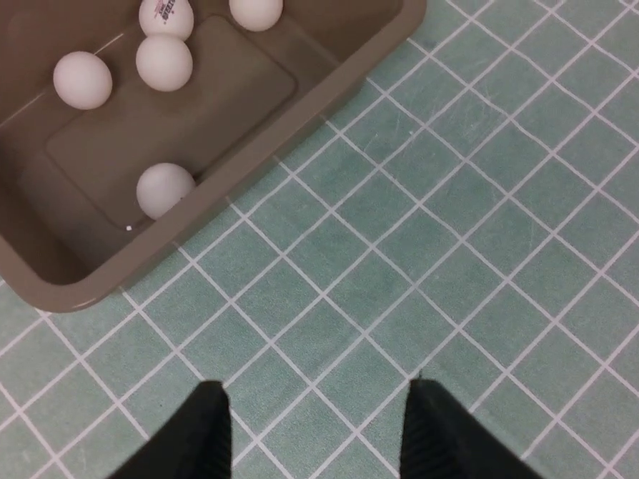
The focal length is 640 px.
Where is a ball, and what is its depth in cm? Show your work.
Location: (81, 70)
Opposite edges: (56, 89), (109, 71)
Apparent size = sqrt((109 - 56)^2 + (89 - 71)^2) = 56 px
Real size ≈ 3.8 cm
Distance = focal length * real size / apparent size = 640 * 3.8 / 56 = 43.4 cm
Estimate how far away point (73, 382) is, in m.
0.41
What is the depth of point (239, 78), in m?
0.48
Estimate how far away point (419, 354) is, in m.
0.41
